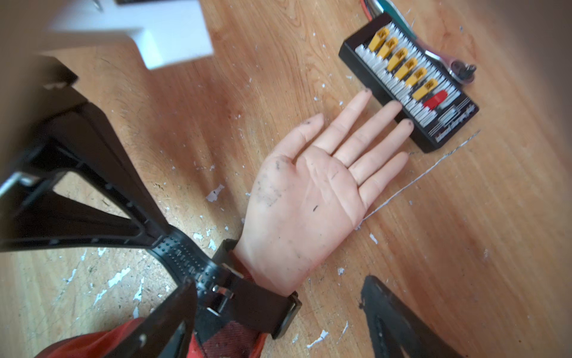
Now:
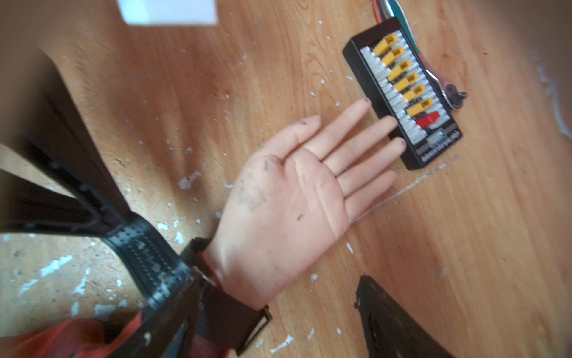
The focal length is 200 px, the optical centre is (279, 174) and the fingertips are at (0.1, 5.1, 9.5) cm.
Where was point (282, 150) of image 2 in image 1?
[291, 150]
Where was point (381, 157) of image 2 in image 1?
[389, 140]
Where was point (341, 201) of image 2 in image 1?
[354, 189]
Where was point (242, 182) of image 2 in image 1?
[258, 183]
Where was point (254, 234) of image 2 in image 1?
[275, 227]
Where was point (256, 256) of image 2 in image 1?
[279, 247]
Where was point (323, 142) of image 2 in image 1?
[330, 137]
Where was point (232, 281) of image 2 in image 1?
[259, 271]
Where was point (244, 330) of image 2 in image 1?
[276, 315]
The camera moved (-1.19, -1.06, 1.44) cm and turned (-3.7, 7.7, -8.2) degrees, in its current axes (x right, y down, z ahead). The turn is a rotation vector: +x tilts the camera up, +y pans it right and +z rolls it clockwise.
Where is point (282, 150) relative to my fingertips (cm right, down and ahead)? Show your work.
Match in image 1: (291, 150)
Lens distortion: small
With the camera's turn undone = (291, 150) rotated by (3.7, -7.7, 8.2) degrees = (268, 137)
Shift in x = 268 − 282 = -14 px
Pixels from centre = 268 − 279 = -11 px
Depth = (focal length × move right − pixels from centre × move ahead) / shift = (200 × (-1.19) − (-11) × 1.44) / (-14) = (-238 − (-15.84)) / (-14) = -222.16 / (-14) = 15.9 cm
Right of the camera = (x − centre x) × depth / focal length = (282 − 279) × 15.9 / 200 = 0.2 cm
Down from the camera = (y − centre y) × depth / focal length = (150 − 174) × 15.9 / 200 = -1.9 cm
Offset = (right, down, depth) − fingertips = (0.2, -1.9, 15.9) − (0.1, 5.1, 9.5) = (0.1, -7.0, 6.4) cm
Between the fingers? no
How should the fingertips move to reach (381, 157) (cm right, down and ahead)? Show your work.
Match in image 1: (389, 140)
Lens distortion: small
With the camera's turn undone = (389, 140) rotated by (3.7, -7.7, 8.2) degrees = (362, 143)
Shift in x = 362 − 381 = -19 px
Pixels from centre = 362 − 279 = 83 px
Depth = (focal length × move right − pixels from centre × move ahead) / shift = (200 × (-1.19) − 83 × 1.44) / (-19) = (-238 − 119.52) / (-19) = -357.52 / (-19) = 18.8 cm
Right of the camera = (x − centre x) × depth / focal length = (381 − 279) × 18.8 / 200 = 9.6 cm
Down from the camera = (y − centre y) × depth / focal length = (157 − 174) × 18.8 / 200 = -1.6 cm
Offset = (right, down, depth) − fingertips = (9.6, -1.6, 18.8) − (0.1, 5.1, 9.5) = (9.5, -6.7, 9.3) cm
Between the fingers? no
